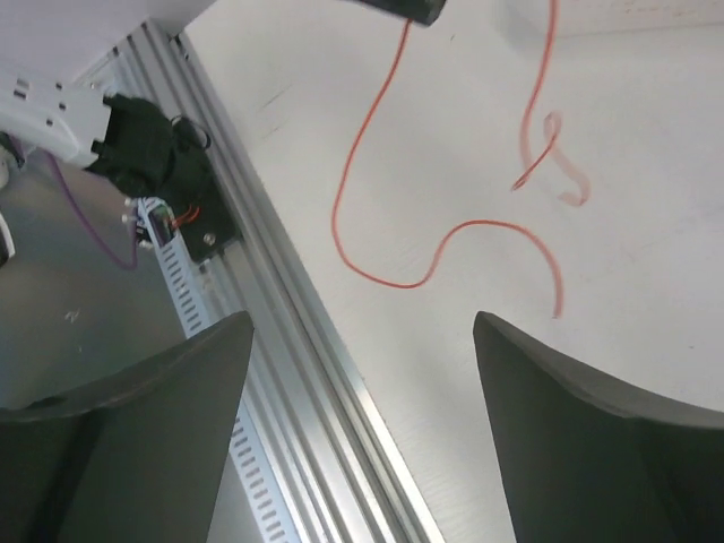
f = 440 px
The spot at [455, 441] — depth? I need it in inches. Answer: 15.6 inches
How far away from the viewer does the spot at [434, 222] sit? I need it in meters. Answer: 0.444 meters
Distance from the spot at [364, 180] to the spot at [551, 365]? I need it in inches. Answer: 16.0 inches
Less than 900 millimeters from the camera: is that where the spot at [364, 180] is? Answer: yes
